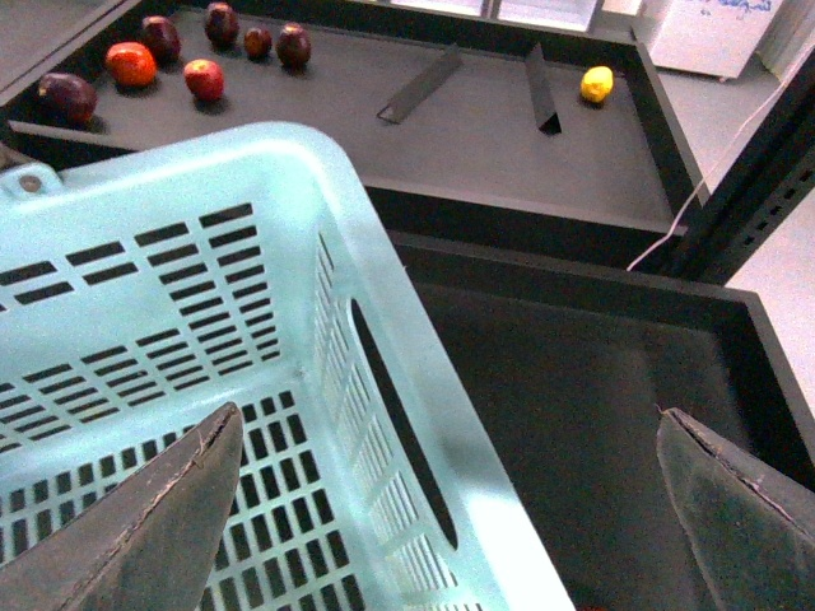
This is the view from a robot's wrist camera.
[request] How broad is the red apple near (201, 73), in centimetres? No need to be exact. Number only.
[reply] 6
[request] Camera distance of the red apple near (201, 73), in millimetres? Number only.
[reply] 876
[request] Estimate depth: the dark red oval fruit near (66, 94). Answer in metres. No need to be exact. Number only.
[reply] 0.78
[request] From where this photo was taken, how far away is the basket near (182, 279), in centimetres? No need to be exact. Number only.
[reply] 26
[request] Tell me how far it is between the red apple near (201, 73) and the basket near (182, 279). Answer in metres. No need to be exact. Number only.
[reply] 0.77
